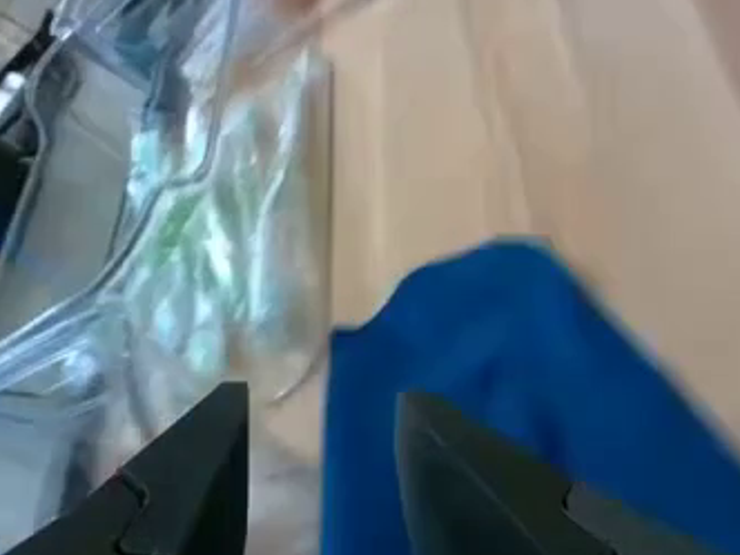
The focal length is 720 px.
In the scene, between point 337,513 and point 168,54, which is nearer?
point 337,513

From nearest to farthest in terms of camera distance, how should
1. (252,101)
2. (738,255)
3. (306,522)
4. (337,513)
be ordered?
(738,255) → (337,513) → (306,522) → (252,101)

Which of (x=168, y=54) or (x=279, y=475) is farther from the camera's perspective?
(x=168, y=54)

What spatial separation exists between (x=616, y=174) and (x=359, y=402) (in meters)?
0.114

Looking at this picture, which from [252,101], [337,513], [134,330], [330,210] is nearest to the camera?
[337,513]

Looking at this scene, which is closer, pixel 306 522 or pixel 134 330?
pixel 306 522

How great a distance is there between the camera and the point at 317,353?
0.292 metres

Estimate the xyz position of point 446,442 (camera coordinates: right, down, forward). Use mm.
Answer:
(9, 20, 87)

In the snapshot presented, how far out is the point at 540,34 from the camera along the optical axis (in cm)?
30.3

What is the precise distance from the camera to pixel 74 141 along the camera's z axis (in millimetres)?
3461

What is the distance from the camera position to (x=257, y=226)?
341 mm

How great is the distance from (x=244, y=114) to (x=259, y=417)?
19.8cm

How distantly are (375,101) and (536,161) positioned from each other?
0.109 m

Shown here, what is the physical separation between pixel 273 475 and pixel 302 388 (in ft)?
0.119

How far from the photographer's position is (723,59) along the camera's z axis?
0.802 ft

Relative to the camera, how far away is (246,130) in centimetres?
40.5

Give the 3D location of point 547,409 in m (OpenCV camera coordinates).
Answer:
(0.051, 0.039, 0.220)

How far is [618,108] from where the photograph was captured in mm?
260

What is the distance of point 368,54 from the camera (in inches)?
14.83

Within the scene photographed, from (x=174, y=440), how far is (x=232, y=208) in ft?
0.963

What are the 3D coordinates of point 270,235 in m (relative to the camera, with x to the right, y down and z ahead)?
(-0.047, -0.020, 0.335)

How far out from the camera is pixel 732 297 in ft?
0.677

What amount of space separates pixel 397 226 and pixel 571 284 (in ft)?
0.281
